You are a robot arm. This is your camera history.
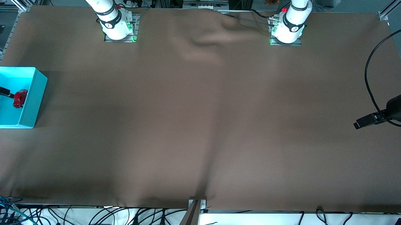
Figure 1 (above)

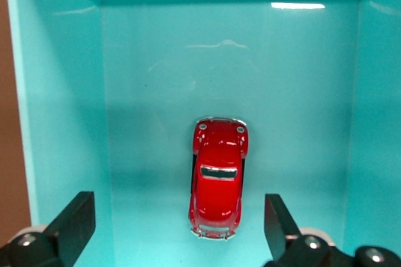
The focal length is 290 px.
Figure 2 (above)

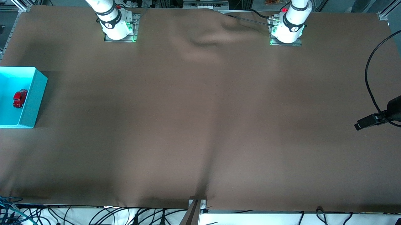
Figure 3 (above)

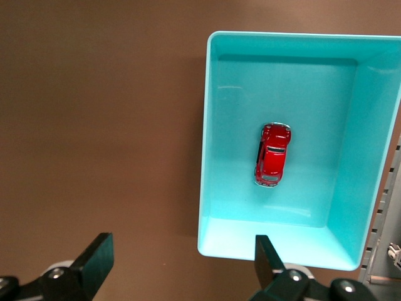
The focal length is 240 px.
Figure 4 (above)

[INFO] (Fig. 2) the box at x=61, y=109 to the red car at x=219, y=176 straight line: 12.8 cm
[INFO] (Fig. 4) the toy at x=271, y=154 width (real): 4.2 cm
